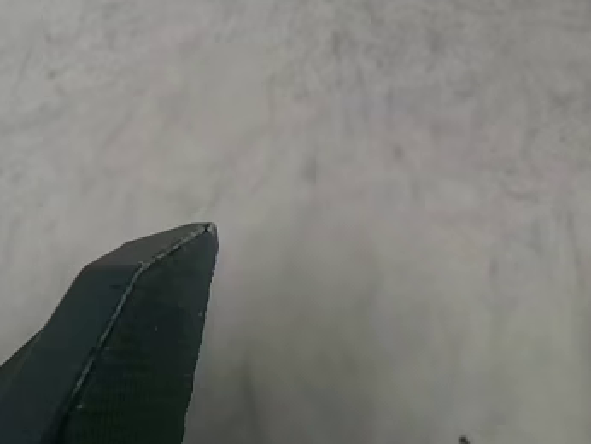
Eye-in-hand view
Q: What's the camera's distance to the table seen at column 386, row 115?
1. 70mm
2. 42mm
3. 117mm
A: 3. 117mm
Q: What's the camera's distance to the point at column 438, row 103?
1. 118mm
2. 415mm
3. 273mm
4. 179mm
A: 1. 118mm
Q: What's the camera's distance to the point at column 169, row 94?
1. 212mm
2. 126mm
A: 2. 126mm
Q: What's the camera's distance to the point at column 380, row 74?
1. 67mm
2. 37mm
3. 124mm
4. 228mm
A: 3. 124mm
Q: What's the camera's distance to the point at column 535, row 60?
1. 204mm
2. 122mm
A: 2. 122mm
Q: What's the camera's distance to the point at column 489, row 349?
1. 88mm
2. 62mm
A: 1. 88mm
